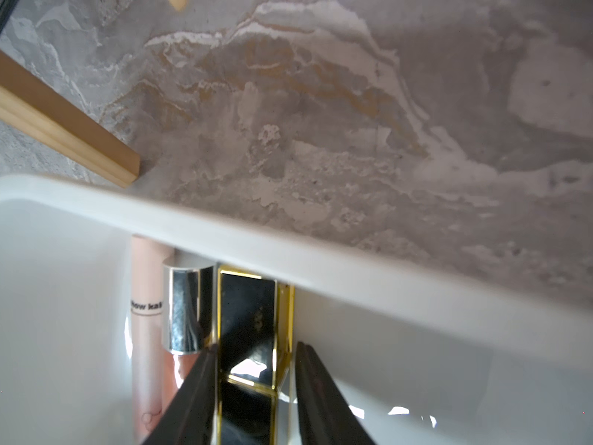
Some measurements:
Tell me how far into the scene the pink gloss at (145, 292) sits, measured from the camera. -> around 9.7 cm
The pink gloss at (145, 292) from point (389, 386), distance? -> around 10.1 cm
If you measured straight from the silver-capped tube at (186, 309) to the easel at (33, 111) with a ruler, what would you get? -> around 8.1 cm
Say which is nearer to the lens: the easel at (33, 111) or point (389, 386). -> the easel at (33, 111)
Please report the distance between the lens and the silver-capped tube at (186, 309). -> around 9.0 cm
